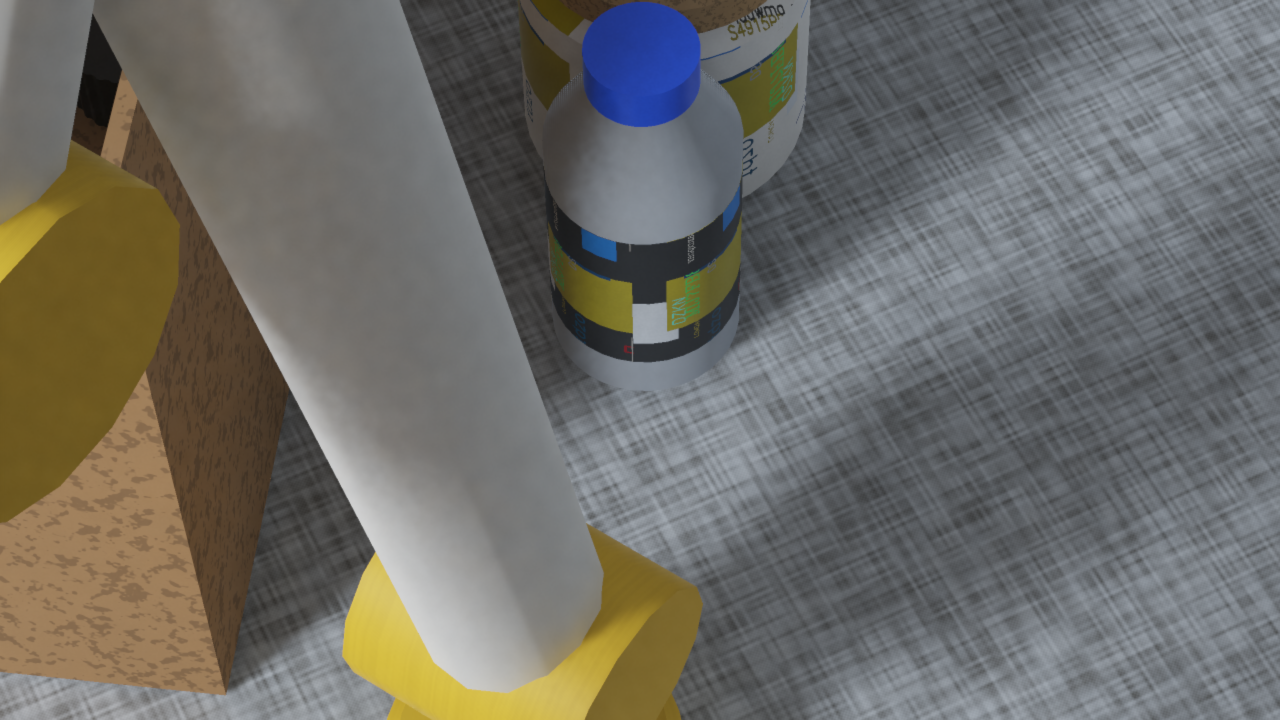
Looking through the camera, the bottle at 643,204 is about 88.2 centimetres away.
The actual distance between the point at 1021,39 and the bottle at 643,204 is close to 18.6 centimetres.
Measured from the camera, the farther of the point at 32,314 and the point at 965,242 is the point at 965,242.
